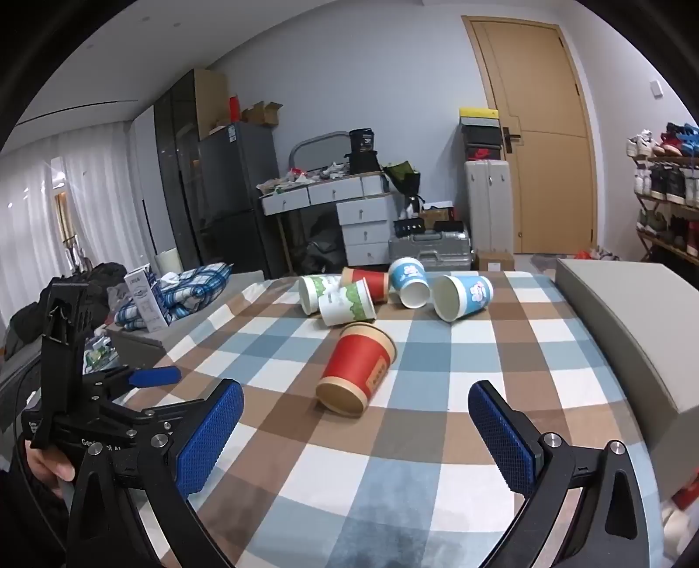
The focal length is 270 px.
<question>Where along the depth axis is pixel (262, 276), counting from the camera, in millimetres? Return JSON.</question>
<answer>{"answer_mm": 684}</answer>
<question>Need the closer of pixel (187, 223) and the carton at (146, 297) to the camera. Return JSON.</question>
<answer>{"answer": "carton at (146, 297)"}</answer>
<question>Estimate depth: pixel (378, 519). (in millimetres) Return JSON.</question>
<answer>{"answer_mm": 152}</answer>
